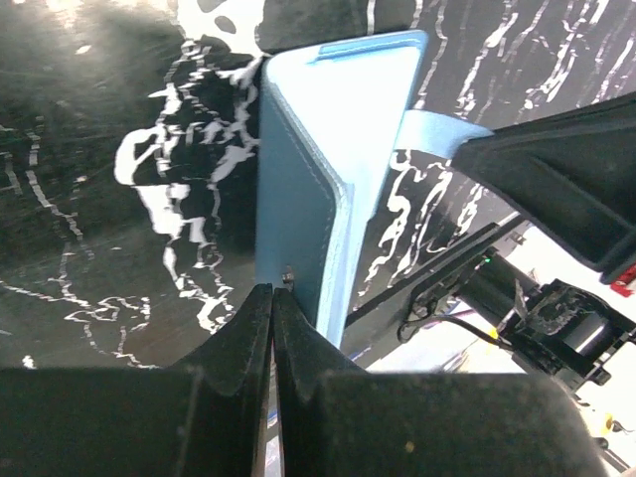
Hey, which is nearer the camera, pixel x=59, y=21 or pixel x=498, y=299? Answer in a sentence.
Pixel x=59, y=21 is in front.
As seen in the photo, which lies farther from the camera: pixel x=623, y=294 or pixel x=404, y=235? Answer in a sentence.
Pixel x=404, y=235 is further.
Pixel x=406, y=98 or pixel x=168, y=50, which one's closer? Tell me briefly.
pixel x=168, y=50
